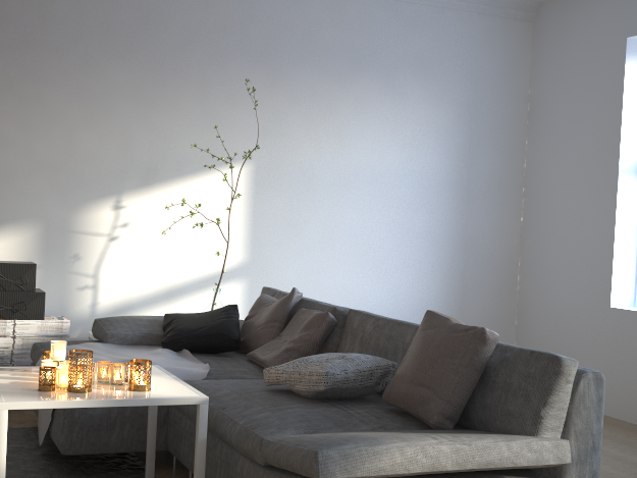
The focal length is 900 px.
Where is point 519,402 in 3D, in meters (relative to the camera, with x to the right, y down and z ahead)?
(0.66, 0.54, 3.03)

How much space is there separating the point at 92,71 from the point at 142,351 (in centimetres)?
186

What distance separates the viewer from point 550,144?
6.49 m

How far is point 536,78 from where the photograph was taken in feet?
21.8

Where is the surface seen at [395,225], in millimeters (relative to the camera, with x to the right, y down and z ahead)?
(530, -91, 6289)

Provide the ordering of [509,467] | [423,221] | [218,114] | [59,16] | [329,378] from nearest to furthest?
[509,467]
[329,378]
[59,16]
[218,114]
[423,221]

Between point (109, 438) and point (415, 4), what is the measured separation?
3.81m

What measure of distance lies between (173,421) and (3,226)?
6.49 ft

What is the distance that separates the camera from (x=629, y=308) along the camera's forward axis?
19.3 ft

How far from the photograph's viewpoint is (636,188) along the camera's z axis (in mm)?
5964

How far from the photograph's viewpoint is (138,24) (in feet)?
17.9

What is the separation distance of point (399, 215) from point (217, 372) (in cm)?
250

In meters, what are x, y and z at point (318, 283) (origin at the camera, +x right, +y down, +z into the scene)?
(0.00, 0.30, 6.05)

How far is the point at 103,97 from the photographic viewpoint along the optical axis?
5.38 meters

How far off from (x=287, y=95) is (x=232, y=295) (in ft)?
4.43

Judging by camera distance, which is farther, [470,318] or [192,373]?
[470,318]

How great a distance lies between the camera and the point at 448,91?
21.1 ft

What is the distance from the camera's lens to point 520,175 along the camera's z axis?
265 inches

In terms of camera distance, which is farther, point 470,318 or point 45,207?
point 470,318

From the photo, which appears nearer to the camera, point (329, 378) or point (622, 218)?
point (329, 378)

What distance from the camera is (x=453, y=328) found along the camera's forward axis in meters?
3.29

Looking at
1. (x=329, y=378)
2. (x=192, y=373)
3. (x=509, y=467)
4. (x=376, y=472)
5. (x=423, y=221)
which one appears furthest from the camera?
(x=423, y=221)

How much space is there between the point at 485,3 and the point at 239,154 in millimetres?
2138
